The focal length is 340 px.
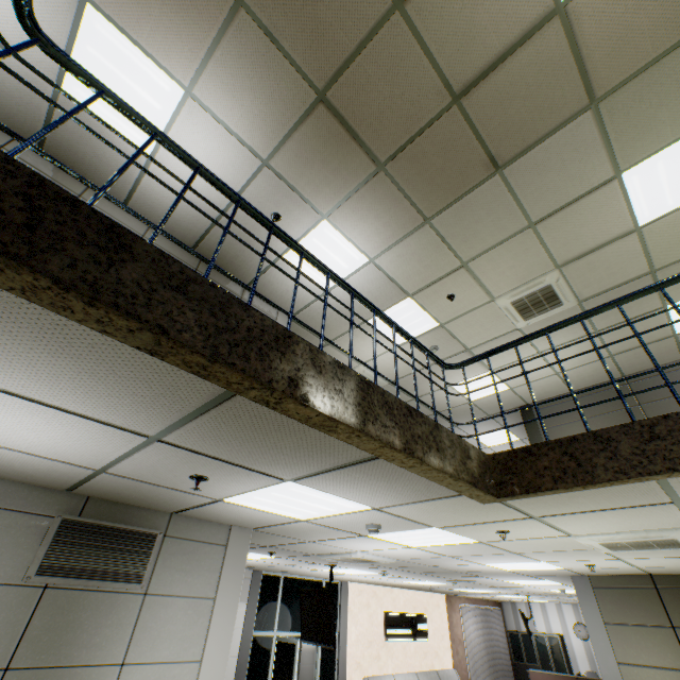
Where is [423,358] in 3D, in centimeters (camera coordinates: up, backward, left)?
(-39, -717, -176)

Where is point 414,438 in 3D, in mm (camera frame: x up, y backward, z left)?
(-537, -1859, -410)

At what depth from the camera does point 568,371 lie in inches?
287

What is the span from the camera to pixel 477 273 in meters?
5.33

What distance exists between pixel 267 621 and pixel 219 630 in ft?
22.0

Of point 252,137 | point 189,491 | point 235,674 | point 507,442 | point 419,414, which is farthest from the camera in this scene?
point 507,442

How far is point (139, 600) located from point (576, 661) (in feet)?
63.0

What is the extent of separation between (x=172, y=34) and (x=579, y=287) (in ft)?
20.4

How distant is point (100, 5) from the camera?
3.12 meters

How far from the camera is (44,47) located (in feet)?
4.89

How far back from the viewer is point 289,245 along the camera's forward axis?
225 centimetres

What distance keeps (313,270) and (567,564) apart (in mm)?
6123

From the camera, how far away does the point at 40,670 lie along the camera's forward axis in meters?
2.60

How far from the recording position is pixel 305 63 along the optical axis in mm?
3379

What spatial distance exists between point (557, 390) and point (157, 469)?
838cm

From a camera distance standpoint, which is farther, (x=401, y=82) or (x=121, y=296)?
(x=401, y=82)

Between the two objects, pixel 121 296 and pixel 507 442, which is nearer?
pixel 121 296

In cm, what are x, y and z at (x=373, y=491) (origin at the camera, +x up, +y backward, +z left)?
(-117, -263, -26)

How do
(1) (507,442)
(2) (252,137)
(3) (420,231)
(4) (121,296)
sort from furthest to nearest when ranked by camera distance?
(1) (507,442) → (3) (420,231) → (2) (252,137) → (4) (121,296)

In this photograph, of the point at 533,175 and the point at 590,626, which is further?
the point at 590,626

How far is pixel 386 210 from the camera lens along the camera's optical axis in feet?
15.0

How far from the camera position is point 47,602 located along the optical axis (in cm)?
276

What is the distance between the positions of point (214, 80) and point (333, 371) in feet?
12.0
